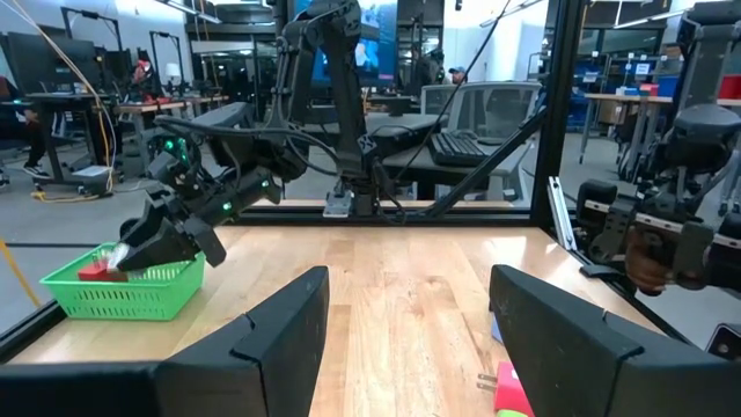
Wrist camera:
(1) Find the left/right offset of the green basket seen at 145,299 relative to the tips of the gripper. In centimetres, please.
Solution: About 27.9 cm to the left.
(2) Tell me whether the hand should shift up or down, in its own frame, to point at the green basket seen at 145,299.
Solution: Move the gripper down.
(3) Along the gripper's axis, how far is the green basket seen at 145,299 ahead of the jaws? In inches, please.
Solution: That'd be 11.0 in.
